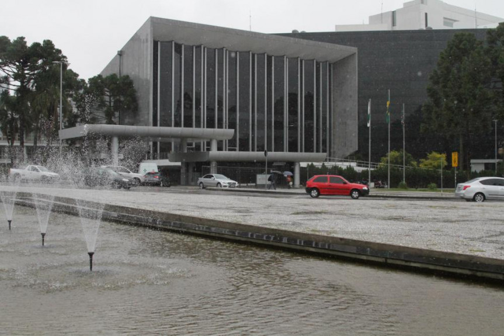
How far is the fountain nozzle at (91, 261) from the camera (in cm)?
821.1
